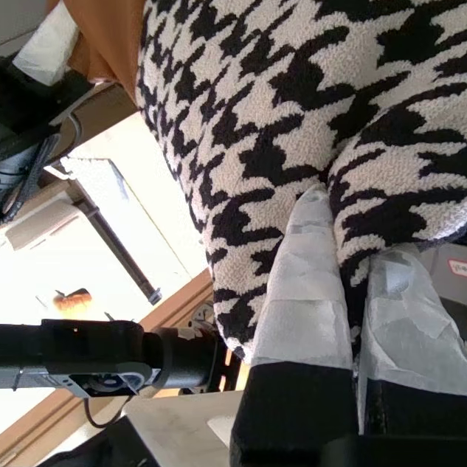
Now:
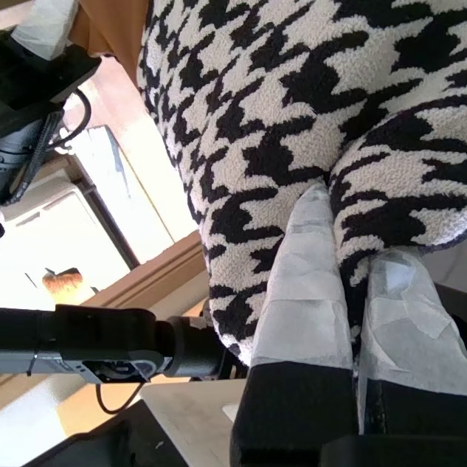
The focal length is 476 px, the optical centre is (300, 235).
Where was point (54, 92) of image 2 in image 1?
moved
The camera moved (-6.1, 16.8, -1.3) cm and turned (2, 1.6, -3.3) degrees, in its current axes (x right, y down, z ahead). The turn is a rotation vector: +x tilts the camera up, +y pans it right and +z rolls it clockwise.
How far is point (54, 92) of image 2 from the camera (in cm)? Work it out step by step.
In image 1: it moved, so can't triangulate
Depth by eye ≈ 32.1 cm
